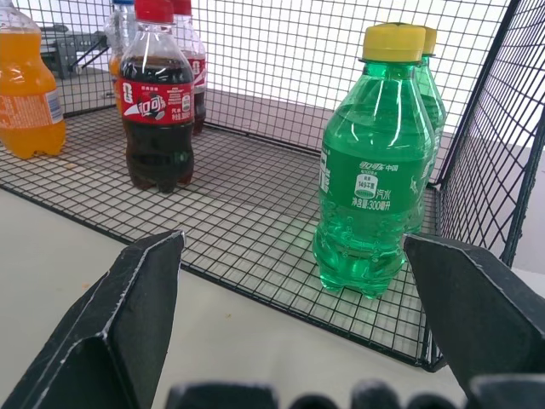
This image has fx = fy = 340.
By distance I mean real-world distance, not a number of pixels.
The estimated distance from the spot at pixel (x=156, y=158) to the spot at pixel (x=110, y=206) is 57 millimetres.
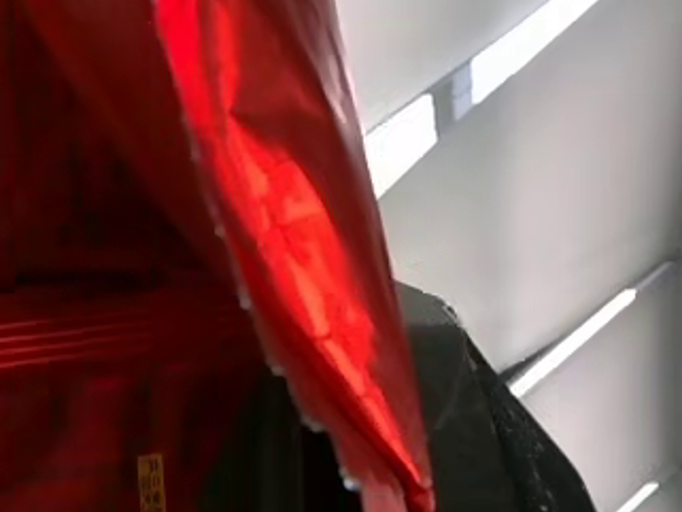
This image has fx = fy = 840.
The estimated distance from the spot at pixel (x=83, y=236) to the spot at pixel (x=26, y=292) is 10 millimetres.
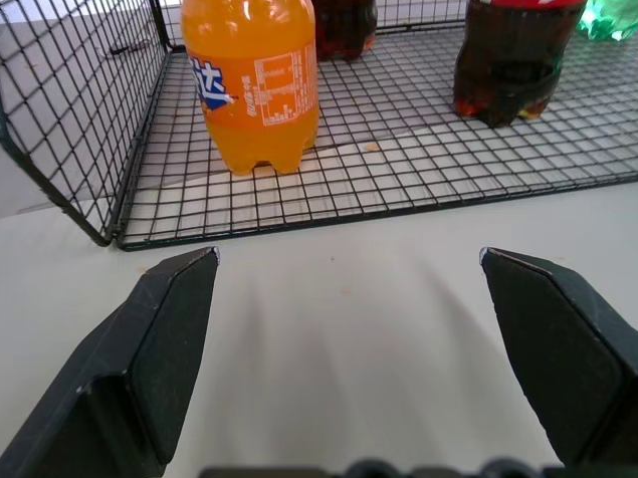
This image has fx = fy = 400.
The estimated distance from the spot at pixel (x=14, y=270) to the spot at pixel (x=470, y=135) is 255 millimetres.
